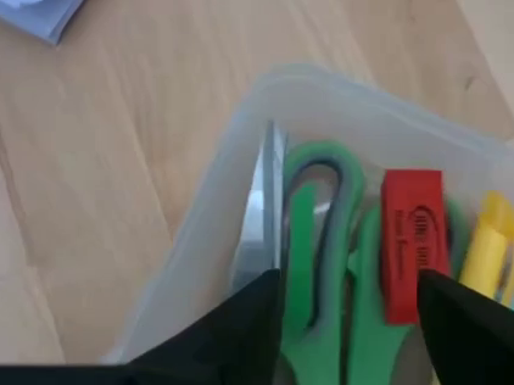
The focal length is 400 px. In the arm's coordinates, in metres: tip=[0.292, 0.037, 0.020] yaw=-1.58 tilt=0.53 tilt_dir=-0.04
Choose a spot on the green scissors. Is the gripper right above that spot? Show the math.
Green scissors: pixel (328, 258)
Where the gripper would land: (343, 283)
Error right in the picture ≈ -0.005 m
Error up in the picture ≈ 0.008 m
Picture right, in the arm's axes = (cos(yaw), sin(yaw)) = (cos(-1.58), sin(-1.58)) = (-0.009, -1.000)
Picture up, in the arm's axes = (-sin(yaw), cos(yaw)) = (1.000, -0.009)
Move = error right × picture right + error up × picture up = -0.005 × (-0.009, -1.000) + 0.008 × (1.000, -0.009) = (0.008, 0.005) m
New position = tip + move = (0.292, 0.037) + (0.008, 0.005) = (0.300, 0.042) m
Distance to move = √(0.008² + 0.005²) = 0.009 m
Lined up (within 0.02 m)? 0.009 < 0.02, so yes
